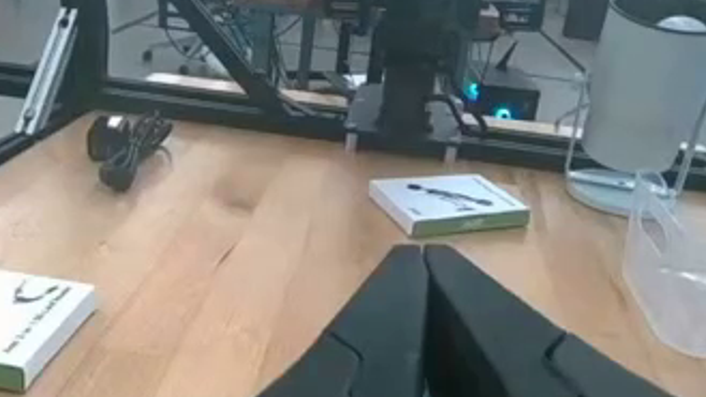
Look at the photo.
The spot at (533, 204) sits 66.1 cm from the camera.
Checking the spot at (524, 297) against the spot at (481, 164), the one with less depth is the spot at (524, 297).
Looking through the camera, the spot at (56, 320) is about 38.0 cm away.
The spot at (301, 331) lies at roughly 42.8 cm from the camera.
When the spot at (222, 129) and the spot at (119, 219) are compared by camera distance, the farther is the spot at (222, 129).
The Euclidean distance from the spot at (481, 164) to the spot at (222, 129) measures 28.4 cm.
